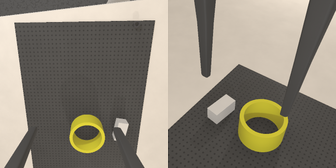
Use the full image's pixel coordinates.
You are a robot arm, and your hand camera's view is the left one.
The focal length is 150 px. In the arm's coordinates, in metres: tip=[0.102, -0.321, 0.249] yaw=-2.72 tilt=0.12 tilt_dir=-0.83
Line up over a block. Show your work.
Block: pixel (121, 124)
Where the gripper would land: (79, 82)
Offset right in the picture ≈ 0.113 m
Offset up in the picture ≈ -0.104 m
Picture right, in the arm's axes = (cos(yaw), sin(yaw)) = (cos(-2.72), sin(-2.72)) = (-0.912, -0.409)
Picture up, in the arm's axes = (-sin(yaw), cos(yaw)) = (0.409, -0.912)
Move = offset right × picture right + offset up × picture up = 0.113 × (-0.912, -0.409) + (-0.104) × (0.409, -0.912) = (-0.146, 0.049) m
Goal = tip + move = (0.102, -0.321) + (-0.146, 0.049) = (-0.044, -0.272) m
Distance to move = √((-0.146)² + 0.049²) = 0.154 m
Lined up before the move (within 0.02 m)? 0.154 ≥ 0.02, so no
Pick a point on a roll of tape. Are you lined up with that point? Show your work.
Roll of tape: pixel (87, 144)
Where the gripper would land: (79, 82)
Offset right in the picture ≈ 0.027 m
Offset up in the picture ≈ -0.174 m
Picture right, in the arm's axes = (cos(yaw), sin(yaw)) = (cos(-2.72), sin(-2.72)) = (-0.912, -0.409)
Picture up, in the arm's axes = (-sin(yaw), cos(yaw)) = (0.409, -0.912)
Move = offset right × picture right + offset up × picture up = 0.027 × (-0.912, -0.409) + (-0.174) × (0.409, -0.912) = (-0.096, 0.148) m
Goal = tip + move = (0.102, -0.321) + (-0.096, 0.148) = (0.006, -0.173) m
Distance to move = √((-0.096)² + 0.148²) = 0.176 m
Lined up (within 0.02 m)? 0.176 ≥ 0.02, so no
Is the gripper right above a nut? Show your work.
Nut: pixel (138, 24)
Where the gripper would land: (79, 82)
Offset right in the picture ≈ 0.132 m
Offset up in the picture ≈ 0.137 m
Picture right, in the arm's axes = (cos(yaw), sin(yaw)) = (cos(-2.72), sin(-2.72)) = (-0.912, -0.409)
Picture up, in the arm's axes = (-sin(yaw), cos(yaw)) = (0.409, -0.912)
Move = offset right × picture right + offset up × picture up = 0.132 × (-0.912, -0.409) + 0.137 × (0.409, -0.912) = (-0.064, -0.179) m
Goal = tip + move = (0.102, -0.321) + (-0.064, -0.179) = (0.038, -0.500) m
Distance to move = √((-0.064)² + (-0.179)²) = 0.190 m
Lined up (within 0.02 m)? 0.190 ≥ 0.02, so no
